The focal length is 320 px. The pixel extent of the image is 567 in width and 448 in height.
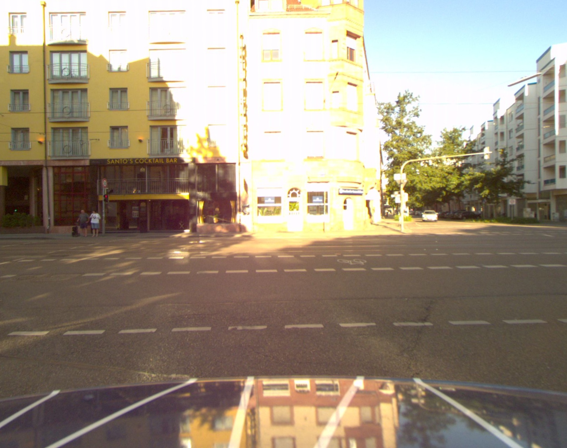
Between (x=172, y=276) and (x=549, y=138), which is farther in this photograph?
(x=549, y=138)

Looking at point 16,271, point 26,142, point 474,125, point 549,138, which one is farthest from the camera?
point 474,125

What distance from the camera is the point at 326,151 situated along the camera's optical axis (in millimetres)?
23248

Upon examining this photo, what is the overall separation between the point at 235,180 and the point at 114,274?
1561 cm

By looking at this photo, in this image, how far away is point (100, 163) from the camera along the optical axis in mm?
21437

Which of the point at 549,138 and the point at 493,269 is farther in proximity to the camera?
the point at 549,138

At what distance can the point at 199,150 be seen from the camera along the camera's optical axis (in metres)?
22.2

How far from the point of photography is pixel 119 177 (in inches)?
872

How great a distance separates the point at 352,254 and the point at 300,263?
3245 millimetres

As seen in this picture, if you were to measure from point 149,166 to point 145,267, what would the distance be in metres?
15.4

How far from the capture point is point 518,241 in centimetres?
1673

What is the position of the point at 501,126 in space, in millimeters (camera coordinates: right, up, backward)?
(35991, 16393, -57962)

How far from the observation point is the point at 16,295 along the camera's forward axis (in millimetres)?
6136

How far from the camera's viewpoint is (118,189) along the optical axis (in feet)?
72.3

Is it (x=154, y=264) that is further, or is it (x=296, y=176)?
(x=296, y=176)

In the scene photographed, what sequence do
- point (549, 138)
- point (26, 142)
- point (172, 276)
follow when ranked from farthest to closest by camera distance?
point (549, 138)
point (26, 142)
point (172, 276)

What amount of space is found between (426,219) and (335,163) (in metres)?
30.0

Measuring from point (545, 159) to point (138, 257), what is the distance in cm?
4831

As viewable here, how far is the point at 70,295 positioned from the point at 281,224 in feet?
57.5

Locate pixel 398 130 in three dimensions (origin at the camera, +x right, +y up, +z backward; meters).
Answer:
(19.46, 16.29, -57.93)

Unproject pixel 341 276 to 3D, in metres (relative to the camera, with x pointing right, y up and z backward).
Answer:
(1.33, -1.24, -7.95)

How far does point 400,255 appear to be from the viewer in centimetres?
1176

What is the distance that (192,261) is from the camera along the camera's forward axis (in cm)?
999
